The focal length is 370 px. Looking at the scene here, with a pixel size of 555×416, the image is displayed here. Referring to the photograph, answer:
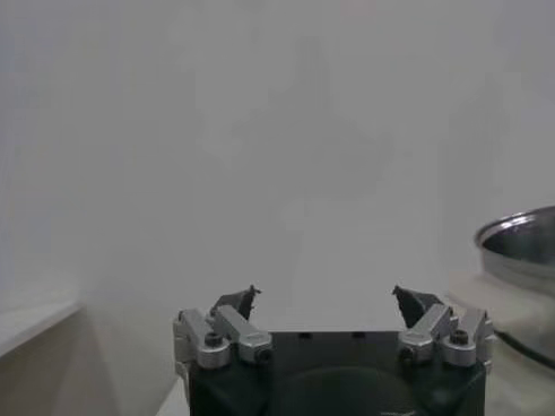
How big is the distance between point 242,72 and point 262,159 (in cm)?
14.9

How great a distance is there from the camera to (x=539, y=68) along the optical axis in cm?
59.2

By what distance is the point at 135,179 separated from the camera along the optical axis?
66.5cm

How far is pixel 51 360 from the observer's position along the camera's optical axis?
28.45 inches

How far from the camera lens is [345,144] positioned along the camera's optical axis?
63.5 cm

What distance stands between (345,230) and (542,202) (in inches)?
13.90

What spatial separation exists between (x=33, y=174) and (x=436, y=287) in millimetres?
743

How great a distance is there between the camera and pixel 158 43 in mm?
634

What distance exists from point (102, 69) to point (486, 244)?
2.091ft

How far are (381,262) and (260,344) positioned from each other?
1.791ft

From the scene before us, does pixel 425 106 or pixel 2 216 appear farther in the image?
pixel 2 216

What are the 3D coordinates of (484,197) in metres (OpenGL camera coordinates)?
(0.366, 0.019, -0.629)

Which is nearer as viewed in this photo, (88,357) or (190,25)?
(190,25)

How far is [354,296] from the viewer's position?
2.202 ft

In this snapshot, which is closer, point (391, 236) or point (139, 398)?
point (391, 236)

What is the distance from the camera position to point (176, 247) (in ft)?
2.22

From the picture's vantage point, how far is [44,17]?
2.092ft

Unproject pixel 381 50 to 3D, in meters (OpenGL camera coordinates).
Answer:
(0.175, 0.264, -0.610)

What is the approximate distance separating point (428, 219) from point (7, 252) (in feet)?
2.47

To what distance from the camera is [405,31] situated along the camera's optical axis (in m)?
0.60

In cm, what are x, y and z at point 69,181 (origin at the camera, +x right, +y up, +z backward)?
(-36.0, 4.6, -67.2)
